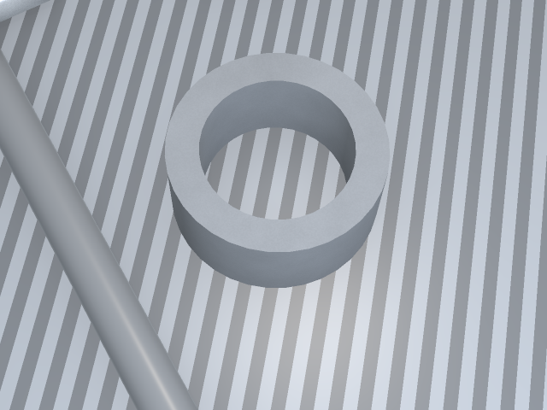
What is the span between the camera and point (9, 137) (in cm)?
52.1

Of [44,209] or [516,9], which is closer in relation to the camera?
[44,209]

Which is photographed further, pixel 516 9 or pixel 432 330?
pixel 516 9

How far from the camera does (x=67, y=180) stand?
51.5cm

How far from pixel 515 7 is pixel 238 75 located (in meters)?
0.18

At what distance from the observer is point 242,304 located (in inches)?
20.14

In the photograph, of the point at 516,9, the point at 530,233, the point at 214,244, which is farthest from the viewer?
the point at 516,9

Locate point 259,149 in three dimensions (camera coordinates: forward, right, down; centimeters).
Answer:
(54.8, -0.8, -3.0)

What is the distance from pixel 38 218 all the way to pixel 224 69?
0.12 meters

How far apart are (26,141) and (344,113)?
6.34 inches

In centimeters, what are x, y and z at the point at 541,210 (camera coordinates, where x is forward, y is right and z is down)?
(53.7, 14.1, 0.3)

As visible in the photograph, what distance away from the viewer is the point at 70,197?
0.51 metres

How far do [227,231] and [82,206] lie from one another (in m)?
0.08

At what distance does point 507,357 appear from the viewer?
50.3 centimetres

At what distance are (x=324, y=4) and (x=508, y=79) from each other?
113mm

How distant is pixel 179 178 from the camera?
487mm

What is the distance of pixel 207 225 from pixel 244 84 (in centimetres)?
7.9

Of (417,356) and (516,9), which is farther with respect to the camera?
(516,9)

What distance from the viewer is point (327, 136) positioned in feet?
1.77

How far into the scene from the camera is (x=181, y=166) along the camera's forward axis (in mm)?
489

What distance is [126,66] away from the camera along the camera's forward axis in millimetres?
568

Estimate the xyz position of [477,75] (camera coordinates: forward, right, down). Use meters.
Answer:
(0.571, 0.114, -0.072)

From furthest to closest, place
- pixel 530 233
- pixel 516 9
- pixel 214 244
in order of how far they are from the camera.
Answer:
pixel 516 9, pixel 530 233, pixel 214 244
